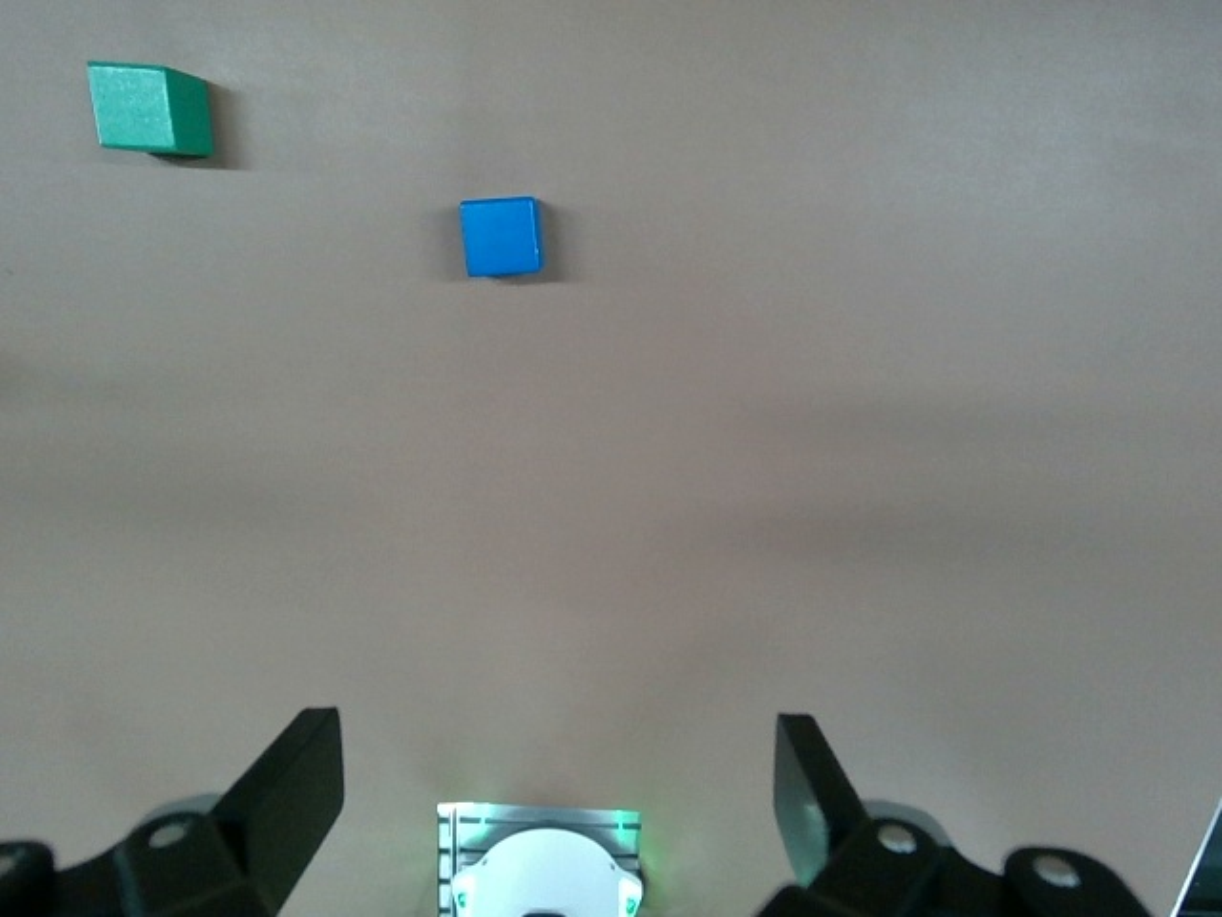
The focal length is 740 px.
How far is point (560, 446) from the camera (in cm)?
59.8
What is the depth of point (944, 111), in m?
0.523
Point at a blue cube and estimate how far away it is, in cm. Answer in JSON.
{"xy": [501, 234], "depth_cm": 50.0}
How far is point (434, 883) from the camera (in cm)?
74.6
